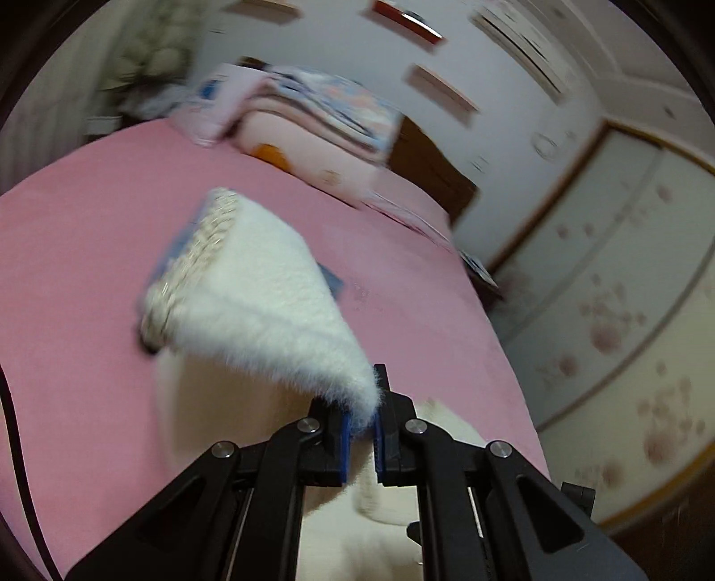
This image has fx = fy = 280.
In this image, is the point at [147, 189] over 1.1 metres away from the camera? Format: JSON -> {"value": false}
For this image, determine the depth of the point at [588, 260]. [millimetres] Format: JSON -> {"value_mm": 1277}
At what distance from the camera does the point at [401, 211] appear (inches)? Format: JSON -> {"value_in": 53.0}
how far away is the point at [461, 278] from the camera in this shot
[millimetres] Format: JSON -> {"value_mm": 1326}
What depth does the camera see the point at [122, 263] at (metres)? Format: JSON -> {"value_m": 0.336}
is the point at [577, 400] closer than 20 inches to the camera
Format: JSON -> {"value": false}
